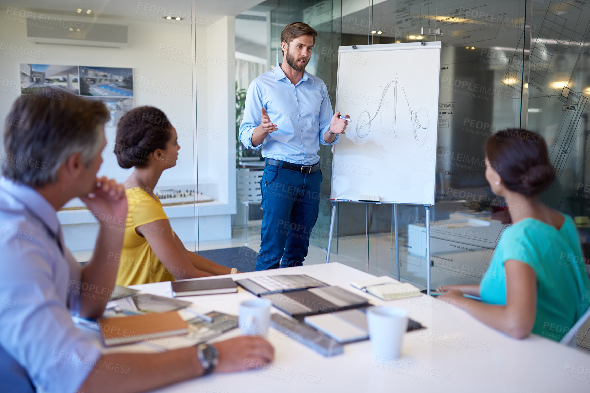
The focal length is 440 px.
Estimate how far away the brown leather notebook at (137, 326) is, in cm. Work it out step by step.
Endpoints: (100, 332), (187, 324)
Actual span ≈ 20.6 cm
Span in pixels = √((187 − 100)² + (332 − 324)²) = 87 px
Distance from the camera = focal length × actual span ÷ span in pixels = 440 × 20.6 ÷ 87 = 104.2 cm
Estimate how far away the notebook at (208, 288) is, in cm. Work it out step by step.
Endpoints: (172, 289), (236, 284)
Actual span ≈ 20.0 cm
Span in pixels = √((236 − 172)² + (289 − 284)²) = 64 px
Distance from the camera = focal length × actual span ÷ span in pixels = 440 × 20.0 ÷ 64 = 137.5 cm
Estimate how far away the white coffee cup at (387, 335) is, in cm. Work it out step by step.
Endpoints: (387, 306), (387, 359)
Actual span ≈ 11.3 cm
Span in pixels = 359 − 306 = 53 px
Distance from the camera = focal length × actual span ÷ span in pixels = 440 × 11.3 ÷ 53 = 93.8 cm
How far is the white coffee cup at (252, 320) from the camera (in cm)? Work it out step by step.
Endpoints: (256, 298), (256, 335)
Actual span ≈ 8.5 cm
Span in pixels = 335 − 298 = 37 px
Distance from the camera = focal length × actual span ÷ span in pixels = 440 × 8.5 ÷ 37 = 101.1 cm
